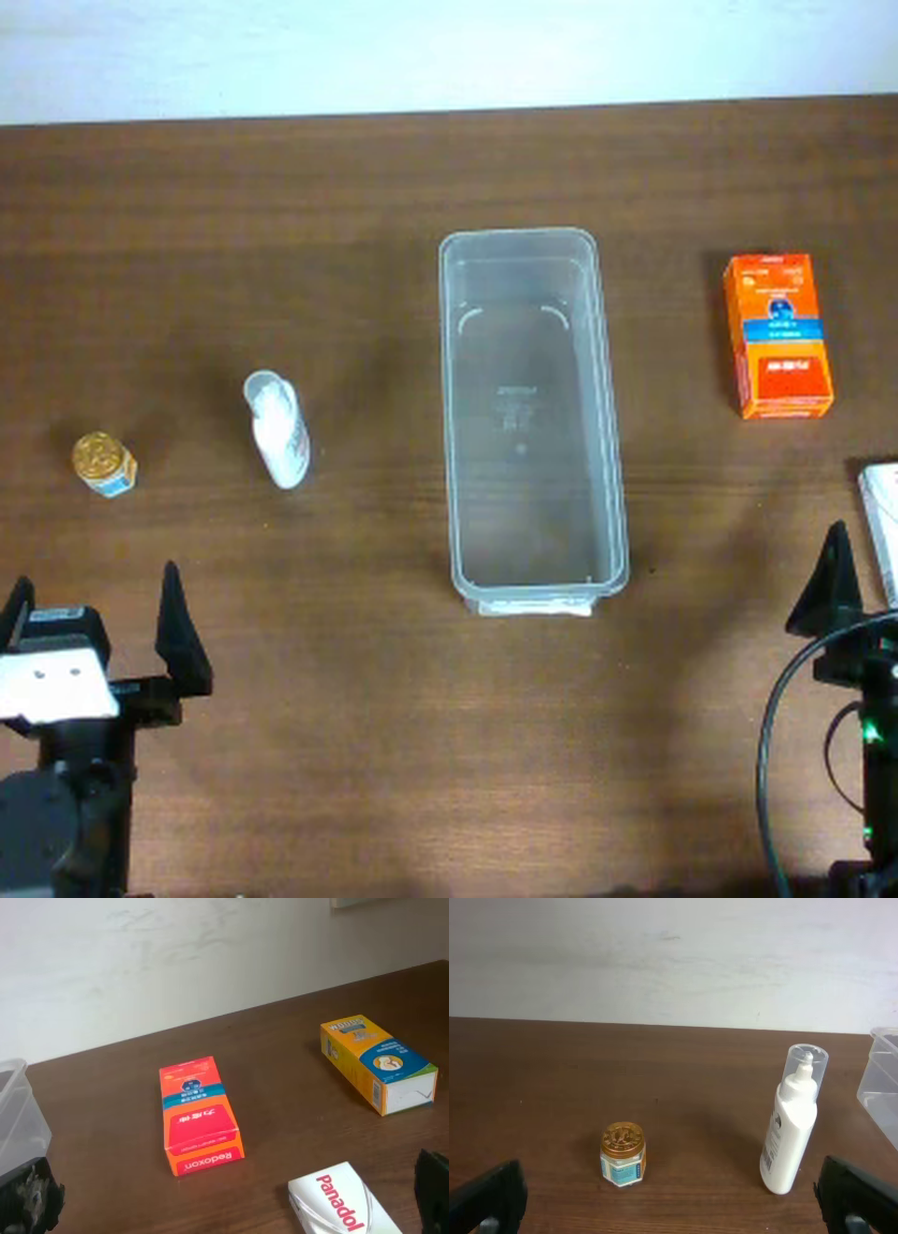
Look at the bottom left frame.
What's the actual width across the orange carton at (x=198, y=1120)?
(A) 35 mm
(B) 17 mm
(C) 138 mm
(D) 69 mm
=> D
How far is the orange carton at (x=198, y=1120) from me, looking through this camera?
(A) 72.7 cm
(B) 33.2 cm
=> B
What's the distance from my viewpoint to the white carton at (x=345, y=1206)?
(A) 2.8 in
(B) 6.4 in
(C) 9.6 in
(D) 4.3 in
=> C
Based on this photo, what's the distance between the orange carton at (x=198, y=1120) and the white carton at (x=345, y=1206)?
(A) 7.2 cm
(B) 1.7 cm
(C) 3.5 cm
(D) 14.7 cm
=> D
